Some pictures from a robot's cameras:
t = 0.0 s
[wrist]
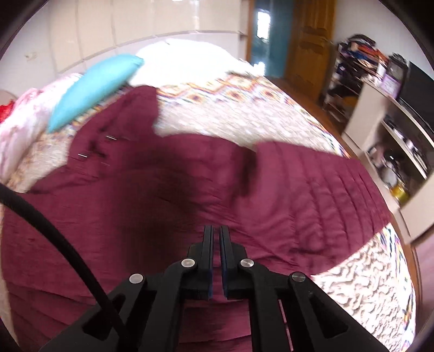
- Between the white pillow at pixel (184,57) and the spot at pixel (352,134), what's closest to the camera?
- The white pillow at pixel (184,57)
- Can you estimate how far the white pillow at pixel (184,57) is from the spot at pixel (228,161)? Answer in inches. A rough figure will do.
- About 20 in
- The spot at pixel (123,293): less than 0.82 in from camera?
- No
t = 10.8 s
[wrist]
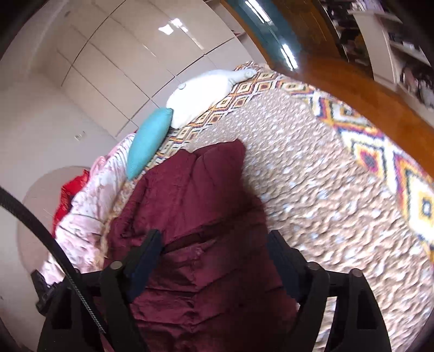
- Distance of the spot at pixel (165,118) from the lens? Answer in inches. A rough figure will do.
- About 30 in
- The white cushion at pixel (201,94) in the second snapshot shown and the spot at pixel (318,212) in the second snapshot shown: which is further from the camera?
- The white cushion at pixel (201,94) in the second snapshot shown
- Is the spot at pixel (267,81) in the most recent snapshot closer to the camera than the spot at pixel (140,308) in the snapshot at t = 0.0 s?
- No
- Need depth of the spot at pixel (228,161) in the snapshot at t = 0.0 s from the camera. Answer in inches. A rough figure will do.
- About 8 in
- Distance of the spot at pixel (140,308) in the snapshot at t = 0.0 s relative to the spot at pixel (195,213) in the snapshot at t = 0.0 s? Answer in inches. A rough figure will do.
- About 5 in
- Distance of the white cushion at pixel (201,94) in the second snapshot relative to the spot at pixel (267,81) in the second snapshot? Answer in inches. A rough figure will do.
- About 12 in
